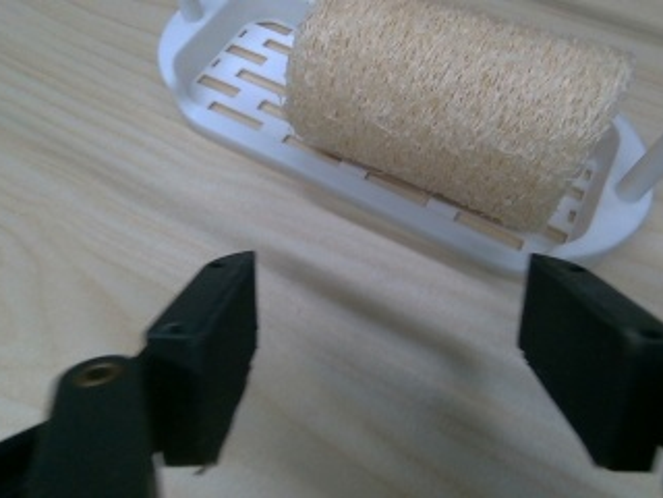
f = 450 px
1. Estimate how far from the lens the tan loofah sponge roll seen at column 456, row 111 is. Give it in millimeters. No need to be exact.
108
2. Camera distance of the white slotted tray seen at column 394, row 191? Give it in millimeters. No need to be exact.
145
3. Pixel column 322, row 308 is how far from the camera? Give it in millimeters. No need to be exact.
131
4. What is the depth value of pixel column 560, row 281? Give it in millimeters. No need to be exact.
80
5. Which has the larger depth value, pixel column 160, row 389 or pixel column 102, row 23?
pixel column 102, row 23
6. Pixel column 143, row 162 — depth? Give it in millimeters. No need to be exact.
156
